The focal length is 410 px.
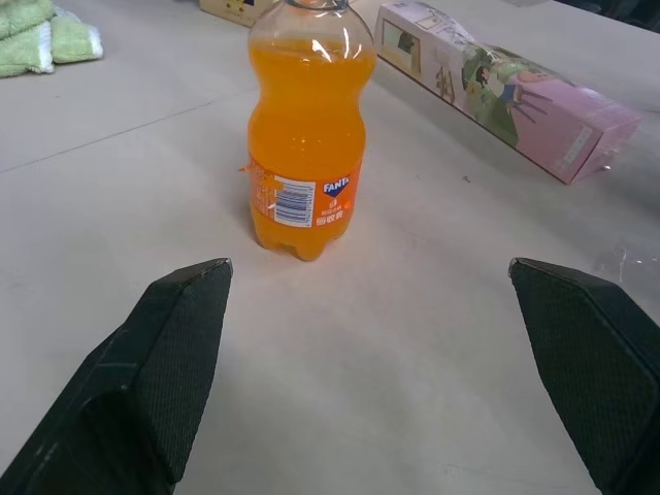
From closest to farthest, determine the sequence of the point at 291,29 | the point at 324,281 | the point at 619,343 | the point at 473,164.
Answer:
1. the point at 619,343
2. the point at 291,29
3. the point at 324,281
4. the point at 473,164

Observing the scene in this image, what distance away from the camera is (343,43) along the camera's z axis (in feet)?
0.51

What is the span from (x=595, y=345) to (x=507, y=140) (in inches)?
12.27

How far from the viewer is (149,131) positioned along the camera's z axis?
0.31 meters

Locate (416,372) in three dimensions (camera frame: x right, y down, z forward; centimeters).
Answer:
(4.0, 5.9, 19.2)

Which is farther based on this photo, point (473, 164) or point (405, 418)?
point (473, 164)

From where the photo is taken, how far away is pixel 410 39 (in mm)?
389

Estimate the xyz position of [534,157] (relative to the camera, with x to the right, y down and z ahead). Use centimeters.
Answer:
(16.5, -7.4, 32.6)

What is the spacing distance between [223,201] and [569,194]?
256 mm

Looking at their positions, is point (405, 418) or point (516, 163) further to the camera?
point (516, 163)

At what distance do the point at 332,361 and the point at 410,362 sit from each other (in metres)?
0.04

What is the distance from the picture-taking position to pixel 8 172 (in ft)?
0.87

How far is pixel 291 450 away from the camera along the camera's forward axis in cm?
16.2

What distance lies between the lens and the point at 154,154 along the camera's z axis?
29.1 cm

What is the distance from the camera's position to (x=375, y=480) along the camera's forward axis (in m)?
0.16

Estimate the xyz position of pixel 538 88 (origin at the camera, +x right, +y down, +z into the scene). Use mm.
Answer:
(161, -125, 310)

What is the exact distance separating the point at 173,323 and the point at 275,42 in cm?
12.3

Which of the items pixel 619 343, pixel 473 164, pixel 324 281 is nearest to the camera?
pixel 619 343

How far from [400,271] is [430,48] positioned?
246 millimetres

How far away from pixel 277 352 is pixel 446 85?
0.30 m

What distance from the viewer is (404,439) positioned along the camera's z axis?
0.17 metres

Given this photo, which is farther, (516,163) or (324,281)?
(516,163)

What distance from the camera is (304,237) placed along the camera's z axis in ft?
0.69
